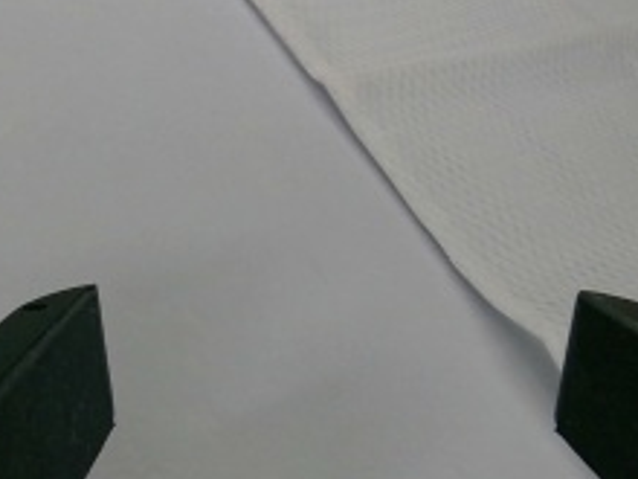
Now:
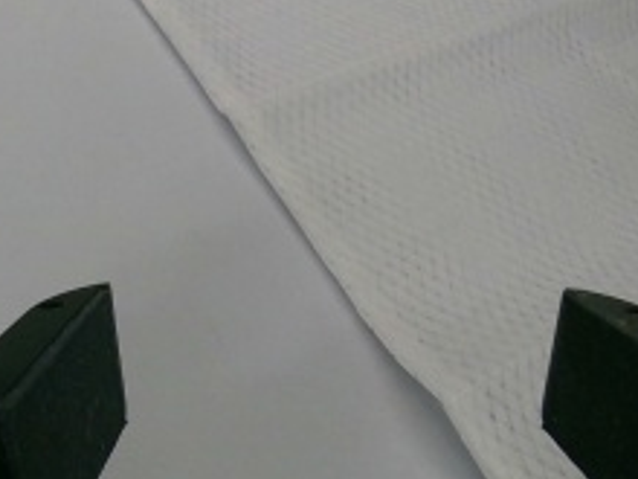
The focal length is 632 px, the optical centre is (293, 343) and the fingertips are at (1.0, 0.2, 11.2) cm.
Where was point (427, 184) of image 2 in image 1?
[507, 164]
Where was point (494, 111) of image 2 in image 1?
[561, 111]
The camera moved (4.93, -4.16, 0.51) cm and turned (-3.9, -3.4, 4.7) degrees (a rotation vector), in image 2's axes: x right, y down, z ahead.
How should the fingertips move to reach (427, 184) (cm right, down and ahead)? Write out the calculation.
Same point in image 1: (507, 164)
Lens distortion: small
Corrected for the turn = (507, 164) rotated by (3.9, 3.4, -4.7) degrees = (537, 93)
Parallax in x = 537 - 427 = 110 px
Pixels from centre = 537 - 293 = 244 px
Depth = (focal length * move right - pixels from centre * move ahead) / parallax = (632 * 4.93 - 244 * 0.51) / 110 = (3115.76 - 124.44) / 110 = 2991.32 / 110 = 27.2 cm
Right of the camera = (x - centre x) * depth / focal length = (427 - 293) * 27.2 / 632 = 5.8 cm
Down from the camera = (y - centre y) * depth / focal length = (184 - 343) * 27.2 / 632 = -6.8 cm
From the fingertips = (right, down, depth) - fingertips = (5.8, -6.8, 27.2) - (1.0, 0.2, 11.2) = (4.8, -7.0, 16.0) cm
Between the fingers? no
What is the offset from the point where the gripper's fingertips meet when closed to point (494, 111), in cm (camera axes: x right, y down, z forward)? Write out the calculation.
Same point in image 1: (561, 111)
Lens distortion: small
Corrected for the turn = (561, 111) rotated by (3.9, 3.4, -4.7) degrees = (592, 29)
Parallax in x = 592 - 494 = 98 px
Pixels from centre = 592 - 293 = 299 px
Depth = (focal length * move right - pixels from centre * move ahead) / parallax = (632 * 4.93 - 299 * 0.51) / 98 = (3115.76 - 152.49) / 98 = 2963.27 / 98 = 30.2 cm
Right of the camera = (x - centre x) * depth / focal length = (494 - 293) * 30.2 / 632 = 9.6 cm
Down from the camera = (y - centre y) * depth / focal length = (111 - 343) * 30.2 / 632 = -11.1 cm
From the fingertips = (right, down, depth) - fingertips = (9.6, -11.1, 30.2) - (1.0, 0.2, 11.2) = (8.6, -11.3, 19.0) cm
Between the fingers? no
